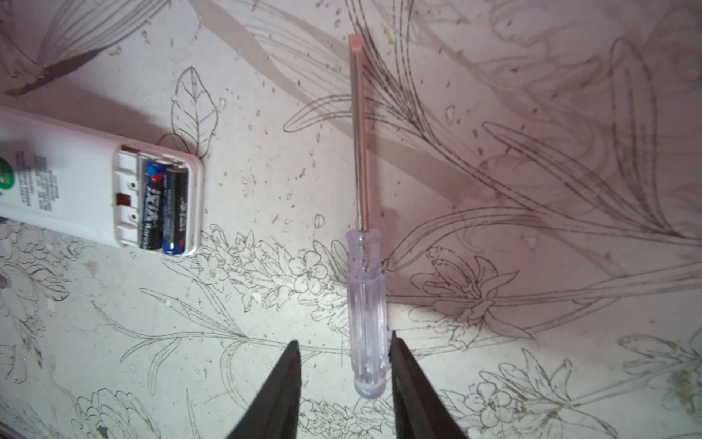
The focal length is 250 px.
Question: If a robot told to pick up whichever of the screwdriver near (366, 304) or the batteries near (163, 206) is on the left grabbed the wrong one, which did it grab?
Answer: The screwdriver

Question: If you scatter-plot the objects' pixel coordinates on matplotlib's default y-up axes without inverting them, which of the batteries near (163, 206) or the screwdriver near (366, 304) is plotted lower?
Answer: The batteries

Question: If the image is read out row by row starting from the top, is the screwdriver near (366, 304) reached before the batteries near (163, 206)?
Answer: No

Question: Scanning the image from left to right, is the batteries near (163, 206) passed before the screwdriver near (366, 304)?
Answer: Yes

